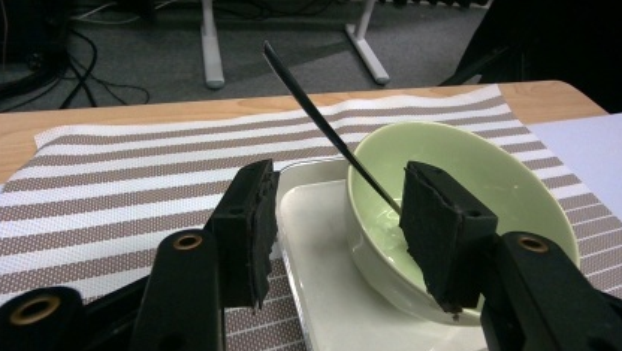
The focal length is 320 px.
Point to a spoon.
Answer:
(322, 123)

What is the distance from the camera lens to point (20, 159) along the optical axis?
24.0 centimetres

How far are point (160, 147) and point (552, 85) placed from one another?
1.667 feet

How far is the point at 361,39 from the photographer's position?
1.583 metres

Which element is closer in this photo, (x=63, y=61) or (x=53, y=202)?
(x=53, y=202)

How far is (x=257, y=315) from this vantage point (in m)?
0.180

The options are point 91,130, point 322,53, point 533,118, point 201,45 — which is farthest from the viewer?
point 322,53

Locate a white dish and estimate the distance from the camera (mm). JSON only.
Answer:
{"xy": [329, 296], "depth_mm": 192}

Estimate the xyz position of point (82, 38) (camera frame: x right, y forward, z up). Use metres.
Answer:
(-0.949, 1.327, 0.573)

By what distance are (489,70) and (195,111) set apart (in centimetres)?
136.0

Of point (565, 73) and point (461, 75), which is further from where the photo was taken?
point (461, 75)

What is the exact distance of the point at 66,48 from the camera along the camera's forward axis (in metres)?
1.263

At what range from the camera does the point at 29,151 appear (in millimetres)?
246

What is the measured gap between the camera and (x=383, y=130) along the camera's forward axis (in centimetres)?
19.4

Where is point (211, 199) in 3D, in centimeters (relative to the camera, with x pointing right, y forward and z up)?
(-6.9, 22.4, -1.7)

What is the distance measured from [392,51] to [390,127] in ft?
5.217

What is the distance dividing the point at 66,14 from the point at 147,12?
0.317 meters

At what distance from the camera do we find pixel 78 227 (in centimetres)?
19.4

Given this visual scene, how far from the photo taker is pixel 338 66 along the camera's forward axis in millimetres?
1476
